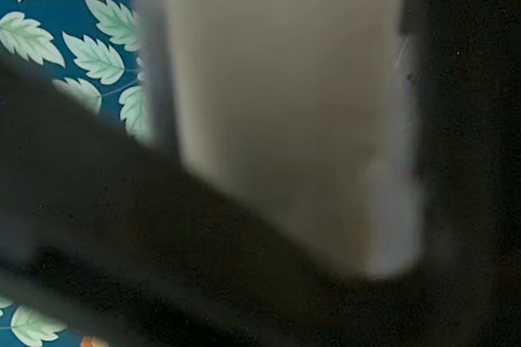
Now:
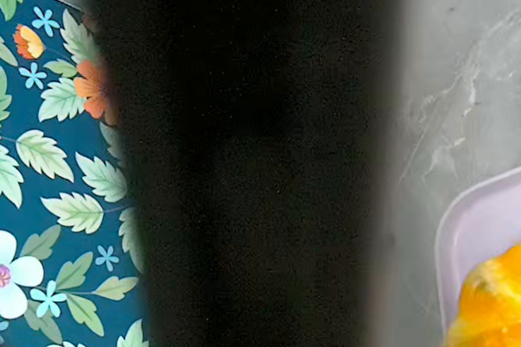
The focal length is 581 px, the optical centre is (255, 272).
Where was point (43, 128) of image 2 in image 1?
[23, 8]
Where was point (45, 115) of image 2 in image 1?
out of view
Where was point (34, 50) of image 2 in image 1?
out of view
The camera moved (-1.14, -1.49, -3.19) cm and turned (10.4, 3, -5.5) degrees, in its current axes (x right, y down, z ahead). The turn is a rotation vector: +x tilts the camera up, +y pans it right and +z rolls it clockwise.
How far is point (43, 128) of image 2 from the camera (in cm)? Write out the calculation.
In image 1: (23, 8)
Lens distortion: small, but non-square pixels can throw off triangulation
Depth ~ 67.0 cm
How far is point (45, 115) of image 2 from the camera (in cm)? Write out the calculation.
In image 1: out of view, so can't triangulate
Depth ~ 67.5 cm
